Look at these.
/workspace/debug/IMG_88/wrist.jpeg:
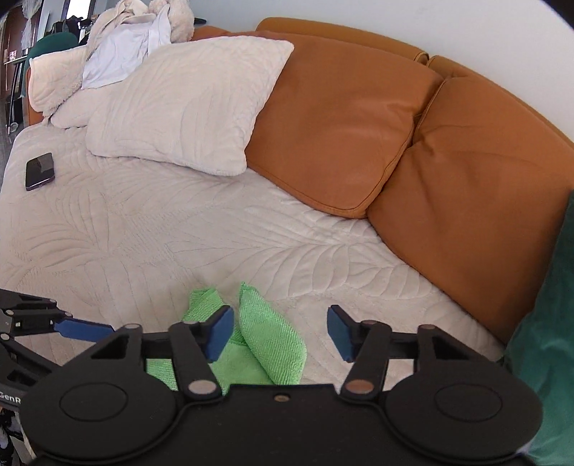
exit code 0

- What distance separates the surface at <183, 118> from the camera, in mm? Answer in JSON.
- {"result_mm": 406}
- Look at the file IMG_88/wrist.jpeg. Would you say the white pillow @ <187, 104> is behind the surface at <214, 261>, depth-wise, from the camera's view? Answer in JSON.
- {"result": true}
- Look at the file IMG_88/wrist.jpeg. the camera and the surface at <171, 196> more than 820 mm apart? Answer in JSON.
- {"result": false}
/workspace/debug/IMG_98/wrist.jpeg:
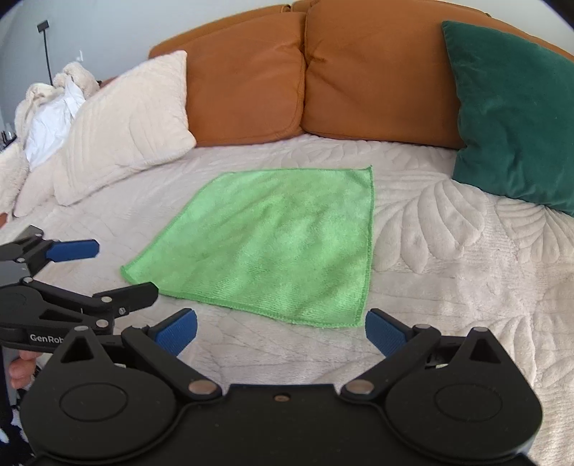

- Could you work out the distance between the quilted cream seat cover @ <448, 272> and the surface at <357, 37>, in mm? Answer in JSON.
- {"result_mm": 524}
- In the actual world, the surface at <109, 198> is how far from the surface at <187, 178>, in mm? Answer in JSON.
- {"result_mm": 187}
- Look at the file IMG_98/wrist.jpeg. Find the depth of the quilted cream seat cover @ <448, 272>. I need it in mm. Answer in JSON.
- {"result_mm": 199}
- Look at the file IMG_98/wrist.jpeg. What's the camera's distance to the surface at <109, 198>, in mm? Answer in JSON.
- {"result_mm": 460}
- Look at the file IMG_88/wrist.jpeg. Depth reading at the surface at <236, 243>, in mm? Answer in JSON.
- {"result_mm": 363}
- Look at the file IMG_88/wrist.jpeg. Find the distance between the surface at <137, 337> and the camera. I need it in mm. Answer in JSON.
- {"result_mm": 76}
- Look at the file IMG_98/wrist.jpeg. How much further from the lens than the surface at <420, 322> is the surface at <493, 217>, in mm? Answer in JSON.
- {"result_mm": 79}
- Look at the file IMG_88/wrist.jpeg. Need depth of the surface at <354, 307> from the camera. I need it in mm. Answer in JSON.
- {"result_mm": 323}
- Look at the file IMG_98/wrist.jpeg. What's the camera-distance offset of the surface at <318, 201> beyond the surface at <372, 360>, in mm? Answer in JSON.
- {"result_mm": 149}
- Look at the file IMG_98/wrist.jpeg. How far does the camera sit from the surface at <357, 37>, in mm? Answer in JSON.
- {"result_mm": 425}
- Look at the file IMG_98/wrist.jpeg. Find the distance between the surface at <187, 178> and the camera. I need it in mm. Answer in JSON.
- {"result_mm": 444}
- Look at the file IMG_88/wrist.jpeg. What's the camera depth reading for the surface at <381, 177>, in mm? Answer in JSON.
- {"result_mm": 443}
